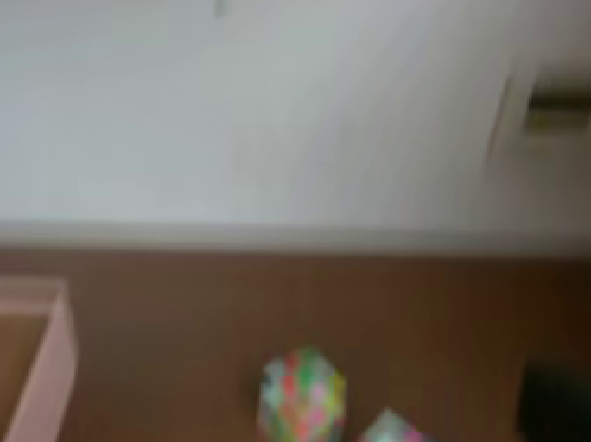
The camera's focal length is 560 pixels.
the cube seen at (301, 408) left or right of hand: Right
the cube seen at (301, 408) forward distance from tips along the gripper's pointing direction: 287 mm
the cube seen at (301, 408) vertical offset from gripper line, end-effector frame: Down 301 mm
